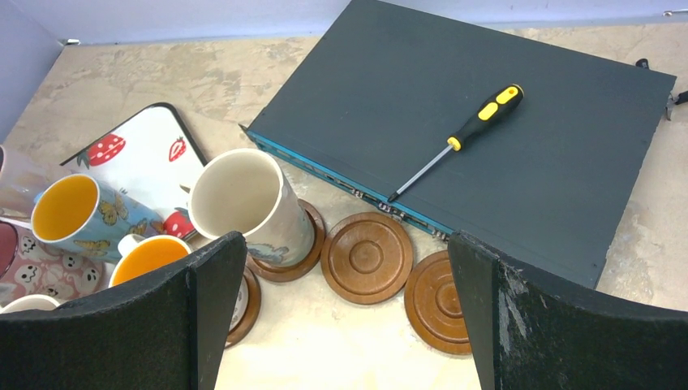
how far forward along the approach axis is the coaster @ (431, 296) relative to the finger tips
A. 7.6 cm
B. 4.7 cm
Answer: A
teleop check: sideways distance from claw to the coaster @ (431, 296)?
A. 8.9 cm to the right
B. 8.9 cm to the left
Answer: A
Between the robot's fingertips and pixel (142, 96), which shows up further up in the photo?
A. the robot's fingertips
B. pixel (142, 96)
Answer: B
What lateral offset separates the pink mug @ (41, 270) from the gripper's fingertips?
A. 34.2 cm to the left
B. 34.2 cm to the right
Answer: A
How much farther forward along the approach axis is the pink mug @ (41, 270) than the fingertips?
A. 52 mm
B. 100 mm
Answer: B
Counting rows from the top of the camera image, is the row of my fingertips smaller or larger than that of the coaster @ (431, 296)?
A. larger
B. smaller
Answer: B
